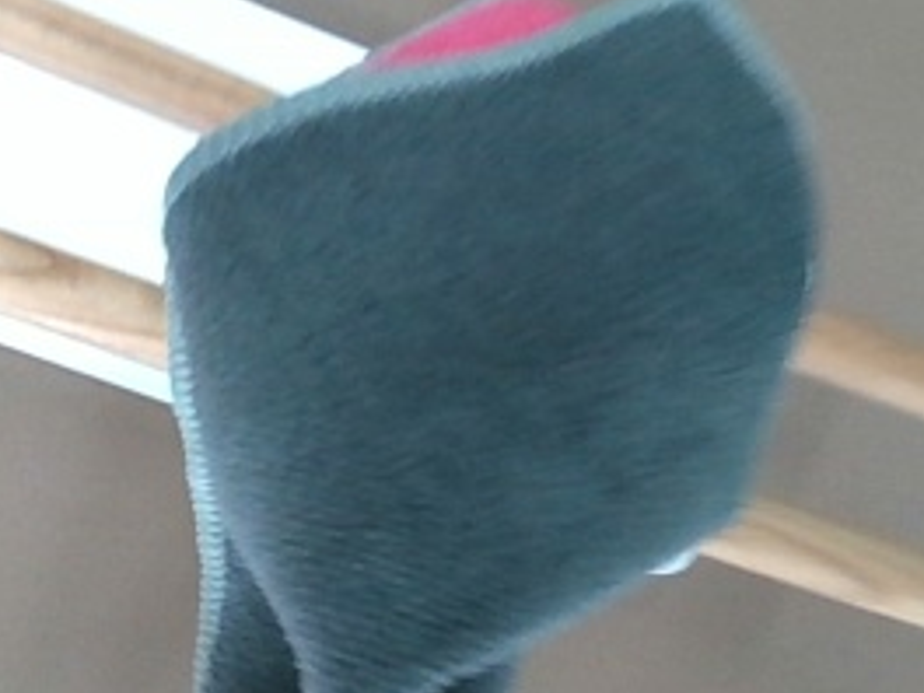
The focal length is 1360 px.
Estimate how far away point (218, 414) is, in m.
0.17
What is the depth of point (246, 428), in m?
0.16
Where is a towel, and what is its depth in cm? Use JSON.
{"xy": [491, 292], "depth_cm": 16.0}
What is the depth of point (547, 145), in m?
0.16
